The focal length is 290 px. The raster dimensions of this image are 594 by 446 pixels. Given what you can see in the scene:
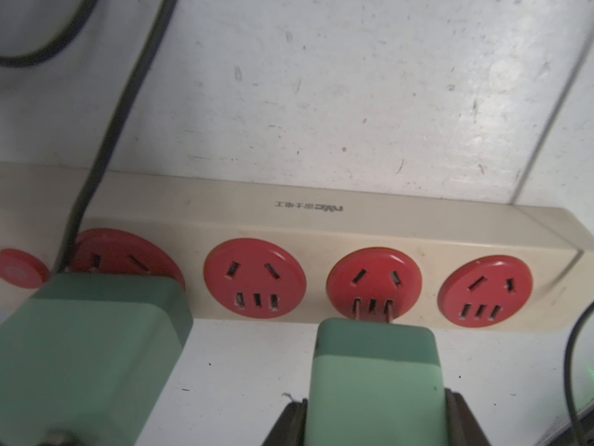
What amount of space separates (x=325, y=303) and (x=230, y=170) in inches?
2.49

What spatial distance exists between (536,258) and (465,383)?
15.9cm

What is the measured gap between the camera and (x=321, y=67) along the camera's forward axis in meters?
0.098

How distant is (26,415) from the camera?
0.077 meters

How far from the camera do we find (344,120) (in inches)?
4.21

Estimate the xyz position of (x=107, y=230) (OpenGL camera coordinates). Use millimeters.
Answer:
(-61, -3, -105)

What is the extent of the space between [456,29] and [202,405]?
0.981ft

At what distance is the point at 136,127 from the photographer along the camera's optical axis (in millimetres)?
117

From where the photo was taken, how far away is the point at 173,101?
0.110 metres

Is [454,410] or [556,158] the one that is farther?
[556,158]

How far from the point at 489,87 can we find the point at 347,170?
58mm

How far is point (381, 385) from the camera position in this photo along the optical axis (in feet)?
0.257

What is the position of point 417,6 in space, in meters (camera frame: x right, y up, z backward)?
(0.037, 0.062, -0.086)

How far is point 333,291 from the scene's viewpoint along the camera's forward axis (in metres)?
0.105

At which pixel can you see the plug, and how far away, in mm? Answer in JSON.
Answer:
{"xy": [375, 370], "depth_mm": 81}

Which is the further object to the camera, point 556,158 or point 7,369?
point 556,158

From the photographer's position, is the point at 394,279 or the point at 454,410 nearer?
the point at 454,410

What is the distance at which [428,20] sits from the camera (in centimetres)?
8.8
